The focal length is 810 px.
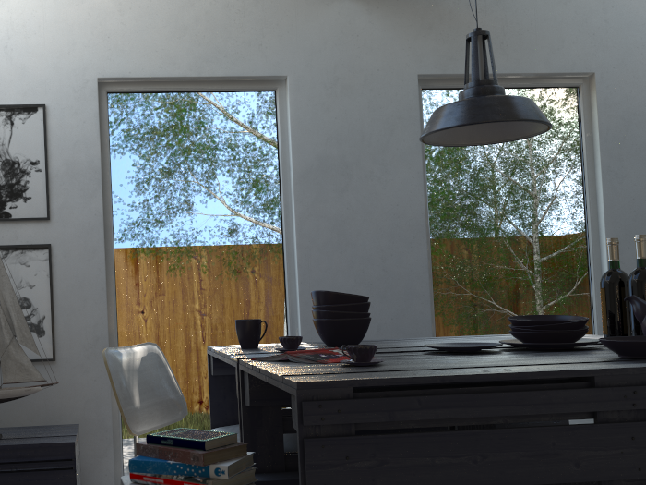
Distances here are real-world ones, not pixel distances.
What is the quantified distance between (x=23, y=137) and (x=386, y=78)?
75.0 inches

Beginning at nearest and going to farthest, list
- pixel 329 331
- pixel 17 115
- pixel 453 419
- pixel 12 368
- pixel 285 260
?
1. pixel 453 419
2. pixel 329 331
3. pixel 12 368
4. pixel 17 115
5. pixel 285 260

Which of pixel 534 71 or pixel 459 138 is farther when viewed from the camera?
pixel 534 71

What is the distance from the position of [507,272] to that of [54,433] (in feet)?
8.29

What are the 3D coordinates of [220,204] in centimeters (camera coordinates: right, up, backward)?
(-53, 20, -420)

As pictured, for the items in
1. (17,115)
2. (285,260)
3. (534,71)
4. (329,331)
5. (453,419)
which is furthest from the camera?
(534,71)

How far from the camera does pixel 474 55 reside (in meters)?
2.93

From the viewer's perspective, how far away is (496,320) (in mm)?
4526

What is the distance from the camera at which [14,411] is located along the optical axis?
12.3 ft

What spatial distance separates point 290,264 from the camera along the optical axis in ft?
13.9

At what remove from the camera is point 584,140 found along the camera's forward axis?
4723mm

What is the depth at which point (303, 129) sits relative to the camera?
4248 millimetres

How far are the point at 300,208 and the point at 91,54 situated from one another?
51.7 inches

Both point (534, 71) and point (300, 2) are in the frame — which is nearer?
point (300, 2)

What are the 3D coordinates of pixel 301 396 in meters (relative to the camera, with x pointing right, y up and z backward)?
(-0.05, -0.34, -1.78)

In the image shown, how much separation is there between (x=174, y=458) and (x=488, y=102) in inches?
61.3

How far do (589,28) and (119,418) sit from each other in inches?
128

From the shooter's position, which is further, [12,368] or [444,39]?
[444,39]

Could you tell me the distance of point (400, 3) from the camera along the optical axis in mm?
4442

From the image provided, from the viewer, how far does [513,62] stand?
4.58 meters

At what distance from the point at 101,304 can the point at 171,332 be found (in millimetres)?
392

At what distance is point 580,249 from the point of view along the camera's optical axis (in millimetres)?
4681

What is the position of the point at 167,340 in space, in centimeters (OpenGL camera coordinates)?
(-80, -50, -407)
